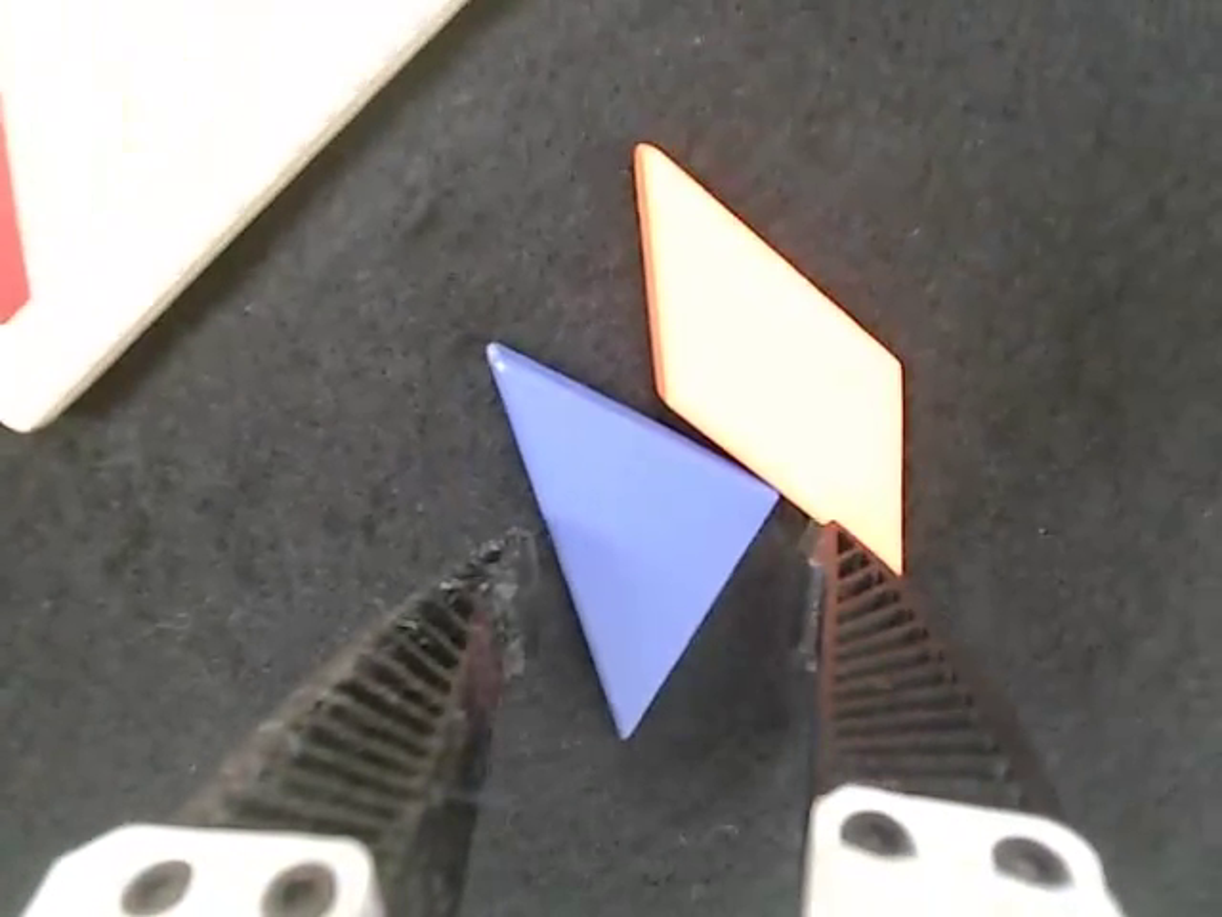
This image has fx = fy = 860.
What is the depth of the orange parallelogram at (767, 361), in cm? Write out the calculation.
True size ≈ 2.7 cm
Edges: (703, 435), (826, 294)
Apparent size = √((826 - 703)² + (435 - 294)²) = 187 px
Depth = focal length · true size / apparent size = 860 · 2.7 / 187 = 12.4 cm
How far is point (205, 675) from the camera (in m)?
0.135
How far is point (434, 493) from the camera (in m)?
0.129
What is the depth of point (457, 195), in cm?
11.7
